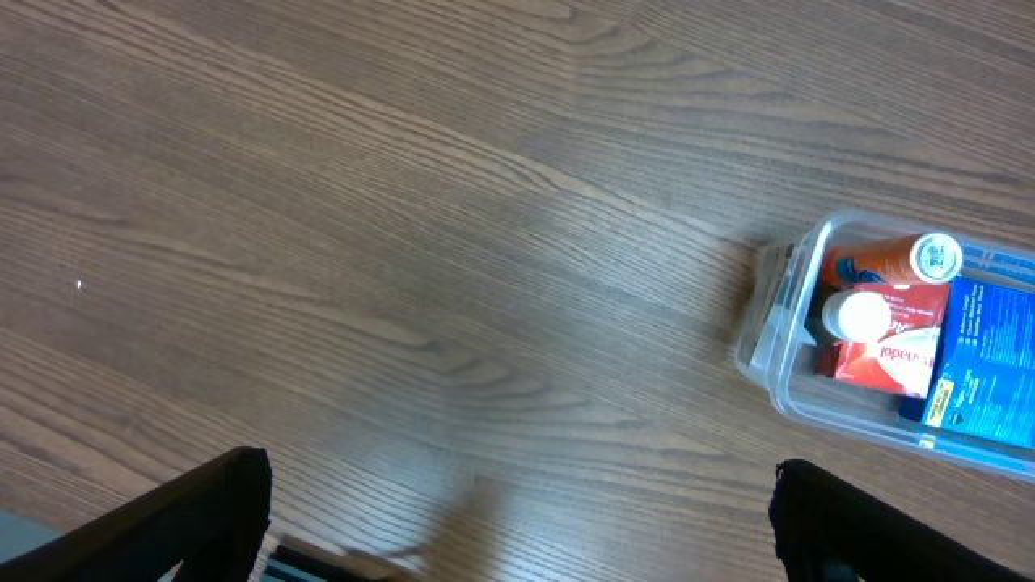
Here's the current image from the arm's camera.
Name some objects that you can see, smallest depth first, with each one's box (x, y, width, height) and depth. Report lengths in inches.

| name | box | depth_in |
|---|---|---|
| orange bottle | [820, 233, 144, 53] | 10.8 |
| white cap bottle | [822, 289, 71, 54] | 11.8 |
| clear plastic bin | [736, 212, 299, 270] | 13.4 |
| blue box | [901, 276, 134, 172] | 14.8 |
| red box | [817, 285, 132, 113] | 15.0 |

